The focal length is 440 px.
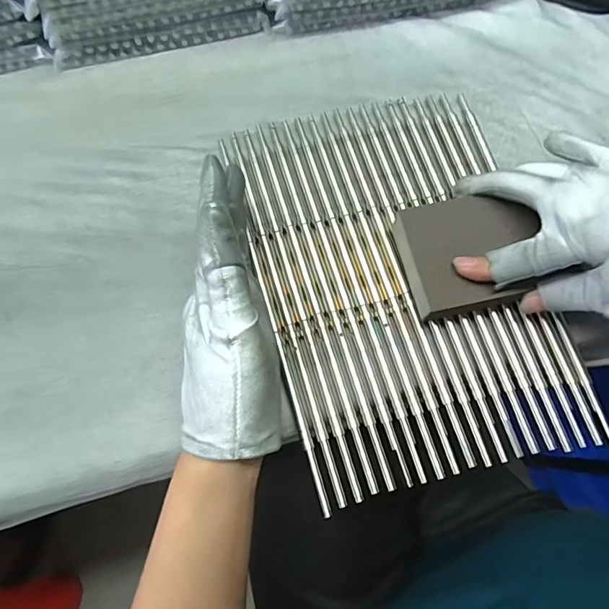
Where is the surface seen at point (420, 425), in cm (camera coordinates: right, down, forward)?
(6.9, 7.2, 26.6)

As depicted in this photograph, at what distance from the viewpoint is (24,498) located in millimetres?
261

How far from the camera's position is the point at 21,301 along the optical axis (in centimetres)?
29.5

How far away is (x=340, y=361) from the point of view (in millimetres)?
278

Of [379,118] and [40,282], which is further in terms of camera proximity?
[379,118]

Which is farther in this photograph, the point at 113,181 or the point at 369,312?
the point at 113,181

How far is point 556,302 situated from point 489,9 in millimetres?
264

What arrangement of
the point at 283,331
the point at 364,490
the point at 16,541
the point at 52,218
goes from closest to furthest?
the point at 364,490, the point at 283,331, the point at 52,218, the point at 16,541

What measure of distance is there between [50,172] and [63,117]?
4.9 cm

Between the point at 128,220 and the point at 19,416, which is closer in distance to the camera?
the point at 19,416

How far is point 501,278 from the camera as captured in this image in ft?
0.824

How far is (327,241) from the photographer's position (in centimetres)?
30.2

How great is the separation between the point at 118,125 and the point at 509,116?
29.7 centimetres

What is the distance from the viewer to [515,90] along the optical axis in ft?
1.130

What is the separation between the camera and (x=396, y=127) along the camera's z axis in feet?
1.091

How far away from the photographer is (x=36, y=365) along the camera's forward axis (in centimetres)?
28.2

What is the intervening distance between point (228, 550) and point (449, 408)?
14.9cm

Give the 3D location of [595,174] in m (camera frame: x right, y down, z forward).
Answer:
(0.160, -0.071, 0.244)

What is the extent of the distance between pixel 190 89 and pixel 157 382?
0.227 metres

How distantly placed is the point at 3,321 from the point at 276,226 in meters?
0.190

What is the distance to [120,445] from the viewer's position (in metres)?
0.269

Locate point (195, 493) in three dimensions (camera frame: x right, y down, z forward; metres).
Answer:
(-0.055, 0.095, 0.223)

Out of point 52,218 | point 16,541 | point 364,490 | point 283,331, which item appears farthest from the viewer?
point 16,541
